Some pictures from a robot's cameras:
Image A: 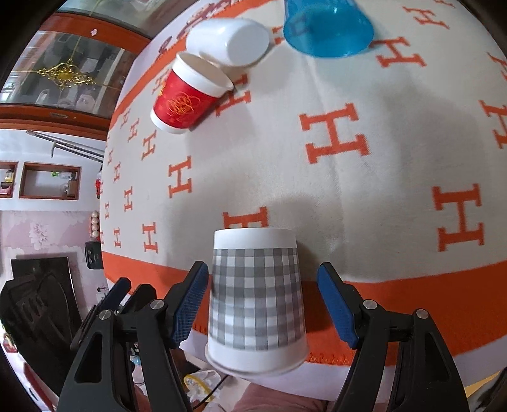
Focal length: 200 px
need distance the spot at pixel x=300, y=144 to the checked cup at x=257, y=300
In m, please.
Roughly 0.115 meters
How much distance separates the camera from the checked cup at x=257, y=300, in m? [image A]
Roughly 0.096 meters
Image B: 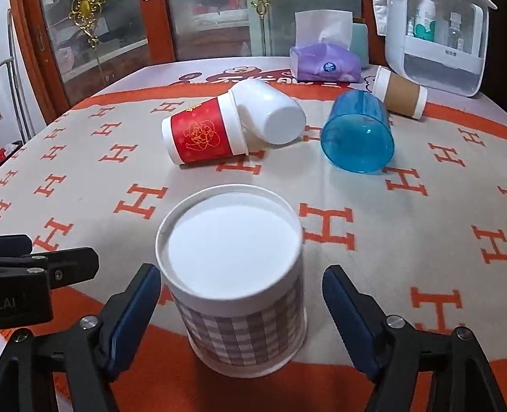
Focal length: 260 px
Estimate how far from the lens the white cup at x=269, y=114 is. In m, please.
Roughly 0.261 meters
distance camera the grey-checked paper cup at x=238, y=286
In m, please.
Roughly 0.085 meters
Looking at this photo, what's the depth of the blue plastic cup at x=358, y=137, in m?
Roughly 0.247 meters
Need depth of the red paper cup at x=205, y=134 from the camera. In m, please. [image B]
Roughly 0.244 meters
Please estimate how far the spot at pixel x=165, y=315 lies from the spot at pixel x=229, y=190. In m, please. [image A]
Roughly 0.126 meters
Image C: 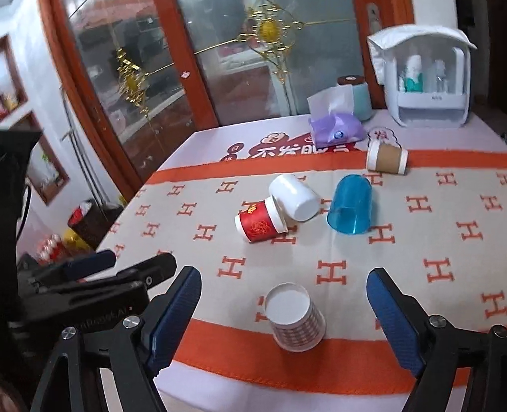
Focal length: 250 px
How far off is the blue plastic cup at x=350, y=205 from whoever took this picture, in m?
Roughly 0.377 meters
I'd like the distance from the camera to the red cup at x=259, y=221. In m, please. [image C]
Roughly 0.424 meters
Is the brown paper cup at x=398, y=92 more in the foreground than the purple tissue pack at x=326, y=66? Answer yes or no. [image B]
Yes
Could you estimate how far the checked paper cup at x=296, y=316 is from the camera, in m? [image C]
Roughly 0.249 meters
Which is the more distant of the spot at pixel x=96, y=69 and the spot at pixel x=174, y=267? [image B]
The spot at pixel x=96, y=69
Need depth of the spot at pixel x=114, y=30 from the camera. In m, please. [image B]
Roughly 0.845 meters
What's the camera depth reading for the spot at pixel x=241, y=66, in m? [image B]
Roughly 0.615 meters
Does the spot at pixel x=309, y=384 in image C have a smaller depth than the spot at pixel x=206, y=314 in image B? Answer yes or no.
No
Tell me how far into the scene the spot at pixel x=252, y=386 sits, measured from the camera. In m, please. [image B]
Roughly 0.122 meters
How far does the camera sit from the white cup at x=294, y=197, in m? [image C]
Roughly 0.445 meters
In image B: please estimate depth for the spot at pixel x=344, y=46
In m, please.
Roughly 0.463 meters
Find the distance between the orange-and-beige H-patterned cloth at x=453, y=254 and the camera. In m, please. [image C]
Roughly 0.299 meters
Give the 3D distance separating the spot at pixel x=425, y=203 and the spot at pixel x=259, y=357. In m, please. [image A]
Roughly 0.141 meters
